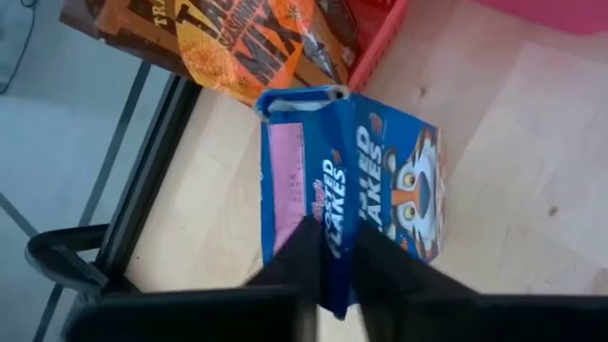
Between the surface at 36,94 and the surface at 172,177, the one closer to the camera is the surface at 172,177.
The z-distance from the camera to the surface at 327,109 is 88 mm.
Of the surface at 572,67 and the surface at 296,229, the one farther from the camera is the surface at 572,67.
